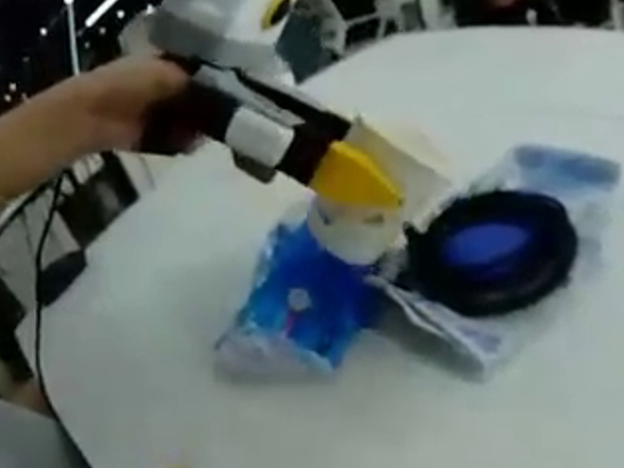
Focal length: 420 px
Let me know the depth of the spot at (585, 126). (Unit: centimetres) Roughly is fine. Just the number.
39
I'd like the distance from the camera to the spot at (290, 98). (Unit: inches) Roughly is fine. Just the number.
11
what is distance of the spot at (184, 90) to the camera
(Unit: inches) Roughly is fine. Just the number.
9
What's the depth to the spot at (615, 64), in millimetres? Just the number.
538
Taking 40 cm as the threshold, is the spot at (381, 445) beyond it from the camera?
no
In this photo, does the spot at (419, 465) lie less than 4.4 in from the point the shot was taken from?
no
